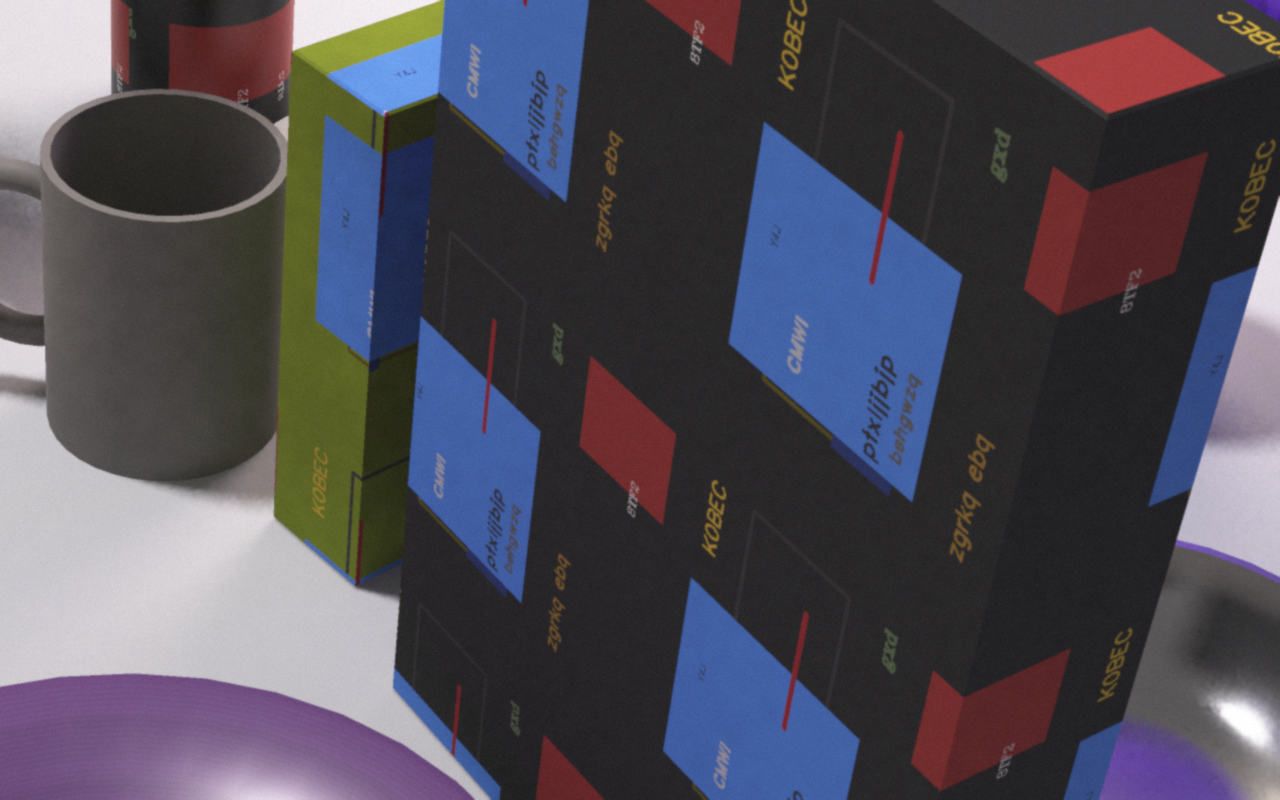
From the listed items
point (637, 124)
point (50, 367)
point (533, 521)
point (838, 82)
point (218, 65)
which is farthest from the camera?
point (218, 65)

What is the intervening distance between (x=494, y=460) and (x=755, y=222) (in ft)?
0.484

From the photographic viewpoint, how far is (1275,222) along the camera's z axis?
1.045 m

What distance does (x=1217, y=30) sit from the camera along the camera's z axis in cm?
50.7

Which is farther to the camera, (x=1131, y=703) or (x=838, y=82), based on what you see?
(x=1131, y=703)

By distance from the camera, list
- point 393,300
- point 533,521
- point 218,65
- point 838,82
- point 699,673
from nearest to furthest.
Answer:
point 838,82, point 699,673, point 533,521, point 393,300, point 218,65

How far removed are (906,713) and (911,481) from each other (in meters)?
0.056

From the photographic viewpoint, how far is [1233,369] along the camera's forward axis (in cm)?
96.2

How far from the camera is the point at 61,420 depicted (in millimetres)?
851

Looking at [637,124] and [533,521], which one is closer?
[637,124]

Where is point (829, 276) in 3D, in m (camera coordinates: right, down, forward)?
(0.039, -0.025, 0.556)

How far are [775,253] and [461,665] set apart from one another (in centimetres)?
21.7

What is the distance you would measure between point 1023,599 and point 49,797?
29.9cm

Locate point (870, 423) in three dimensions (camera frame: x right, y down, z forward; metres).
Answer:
(0.048, 0.005, 0.559)

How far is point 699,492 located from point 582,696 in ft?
0.313

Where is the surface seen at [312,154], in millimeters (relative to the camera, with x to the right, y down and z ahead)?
(-91, -68, 751)

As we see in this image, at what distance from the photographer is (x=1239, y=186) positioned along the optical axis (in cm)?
51.6

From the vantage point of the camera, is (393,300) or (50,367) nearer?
(393,300)

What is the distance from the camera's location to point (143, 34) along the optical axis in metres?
0.964

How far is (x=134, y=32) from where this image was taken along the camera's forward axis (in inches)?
38.07

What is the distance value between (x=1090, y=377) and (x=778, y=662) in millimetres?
125

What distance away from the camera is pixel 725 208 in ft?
1.901

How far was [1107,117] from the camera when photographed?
477 millimetres
